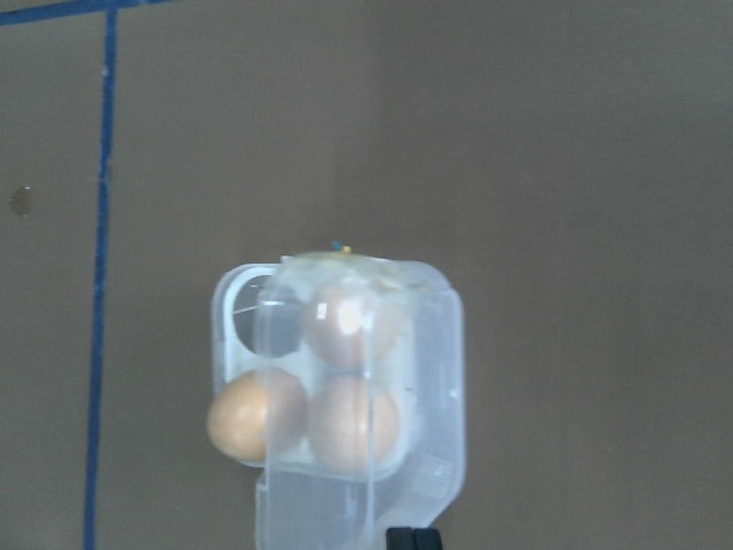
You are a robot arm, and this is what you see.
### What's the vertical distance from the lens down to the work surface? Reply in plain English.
The camera is 270 mm above the work surface.

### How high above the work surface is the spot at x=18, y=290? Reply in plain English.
Relative to the work surface, the height of the spot at x=18, y=290 is 0 mm.

